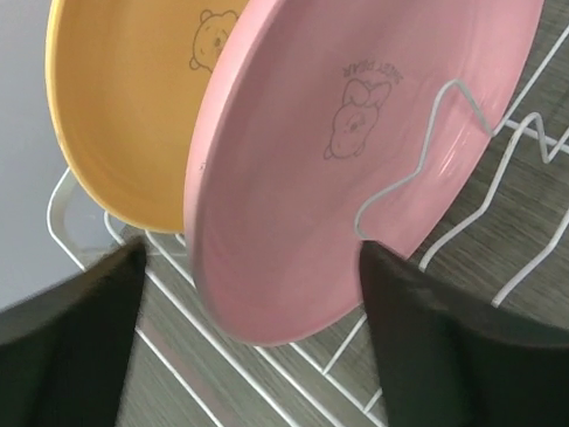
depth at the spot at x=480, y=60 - 8.5 inches
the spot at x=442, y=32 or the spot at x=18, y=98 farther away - the spot at x=18, y=98
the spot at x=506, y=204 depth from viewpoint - 10.1 inches
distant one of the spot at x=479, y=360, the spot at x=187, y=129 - the spot at x=187, y=129
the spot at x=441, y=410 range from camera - 3.5 inches
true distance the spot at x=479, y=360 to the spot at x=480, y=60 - 7.2 inches
